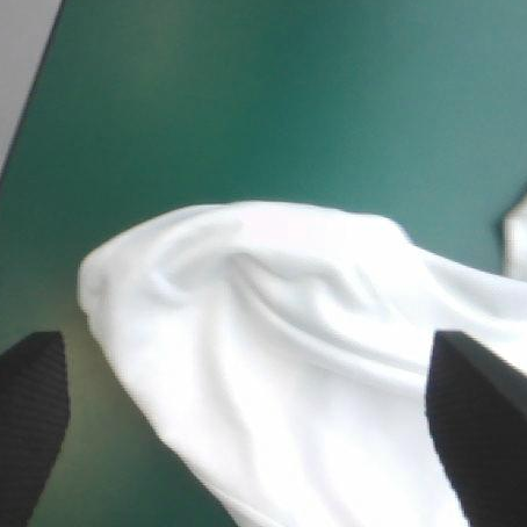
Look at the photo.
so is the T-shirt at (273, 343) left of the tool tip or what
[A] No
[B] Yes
[A]
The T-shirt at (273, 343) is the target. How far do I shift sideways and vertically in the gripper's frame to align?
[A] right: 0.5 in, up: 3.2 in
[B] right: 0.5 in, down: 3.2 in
[B]
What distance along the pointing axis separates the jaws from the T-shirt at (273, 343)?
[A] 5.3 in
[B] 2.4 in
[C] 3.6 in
[A]
